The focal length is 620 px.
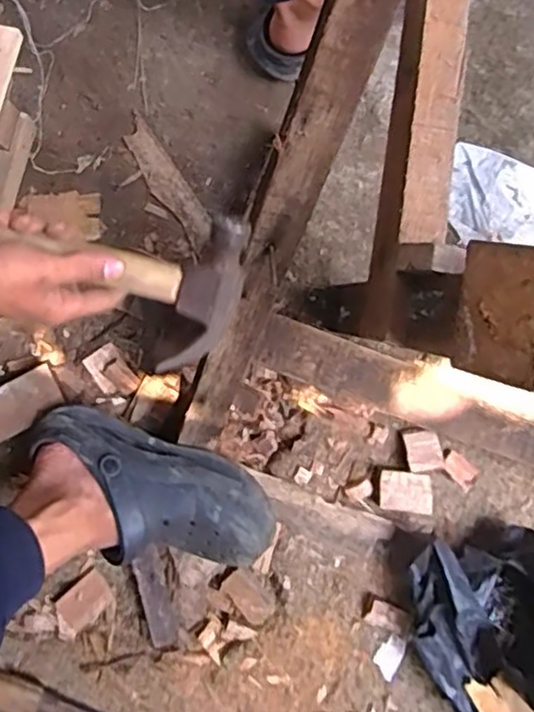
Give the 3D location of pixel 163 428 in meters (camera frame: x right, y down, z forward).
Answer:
(-0.129, 0.070, 0.773)

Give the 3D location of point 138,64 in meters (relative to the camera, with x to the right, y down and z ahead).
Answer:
(-0.168, -0.387, 0.738)

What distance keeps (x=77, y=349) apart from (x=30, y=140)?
269mm

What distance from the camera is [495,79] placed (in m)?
0.792

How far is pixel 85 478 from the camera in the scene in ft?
2.232

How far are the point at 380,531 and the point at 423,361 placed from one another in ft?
0.637

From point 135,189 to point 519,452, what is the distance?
1.728 feet

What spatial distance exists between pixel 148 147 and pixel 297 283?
0.256 metres

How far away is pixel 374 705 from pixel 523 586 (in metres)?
0.220

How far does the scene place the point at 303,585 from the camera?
81.7cm

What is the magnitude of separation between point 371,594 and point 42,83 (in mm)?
732

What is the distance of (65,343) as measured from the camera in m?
0.759

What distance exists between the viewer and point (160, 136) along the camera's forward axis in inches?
29.54

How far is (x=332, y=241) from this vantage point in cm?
78.2

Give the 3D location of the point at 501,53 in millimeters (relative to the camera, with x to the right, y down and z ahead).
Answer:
(302, -401, 789)

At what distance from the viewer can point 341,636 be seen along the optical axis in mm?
822

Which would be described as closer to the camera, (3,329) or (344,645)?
(3,329)

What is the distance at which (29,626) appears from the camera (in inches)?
30.63

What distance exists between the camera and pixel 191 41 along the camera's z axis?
74.0 centimetres
